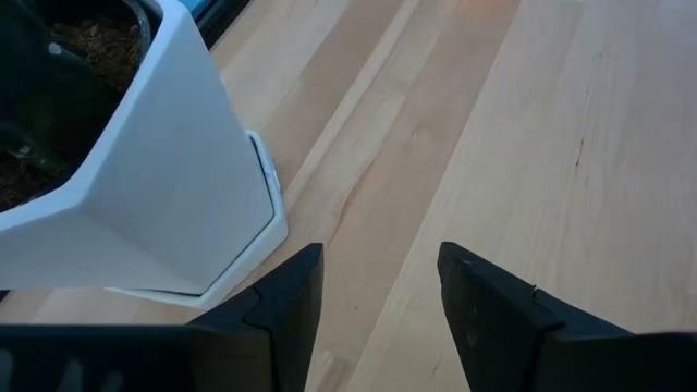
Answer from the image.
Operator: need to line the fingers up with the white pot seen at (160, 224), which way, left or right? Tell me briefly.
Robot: Relative to the gripper, the white pot seen at (160, 224) is on the left.
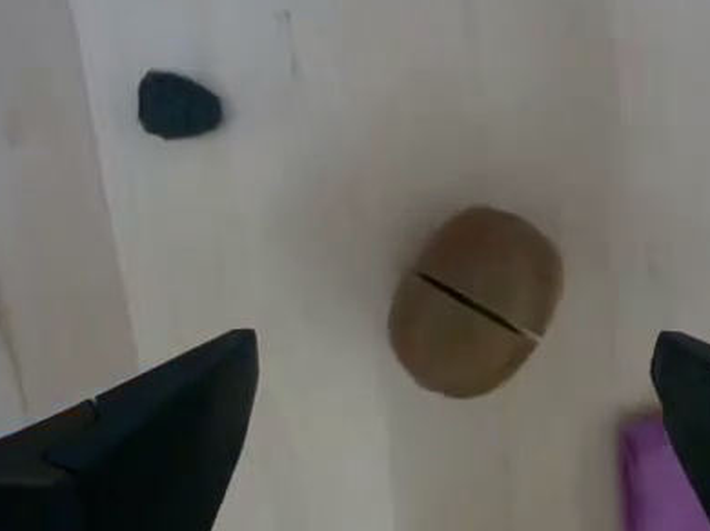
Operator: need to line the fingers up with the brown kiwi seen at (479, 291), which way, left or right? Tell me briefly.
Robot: Relative to the gripper, the brown kiwi seen at (479, 291) is on the right.
